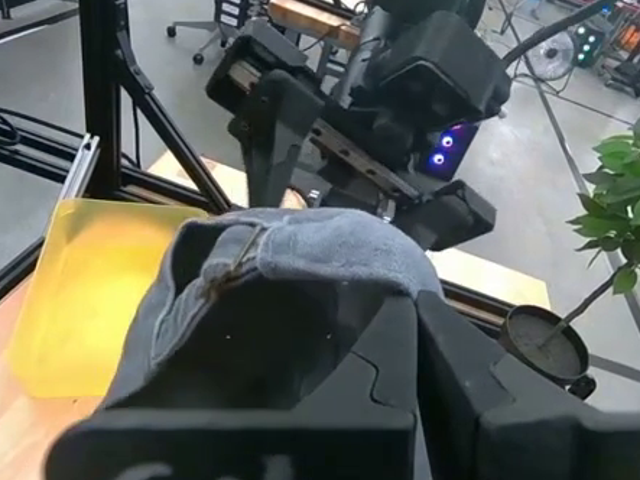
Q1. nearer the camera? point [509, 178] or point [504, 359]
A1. point [504, 359]

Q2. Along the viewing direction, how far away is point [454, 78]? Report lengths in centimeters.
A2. 24.1 centimetres

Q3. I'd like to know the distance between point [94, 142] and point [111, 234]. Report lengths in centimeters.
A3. 13.1 centimetres

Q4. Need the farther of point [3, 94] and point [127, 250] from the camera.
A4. point [3, 94]

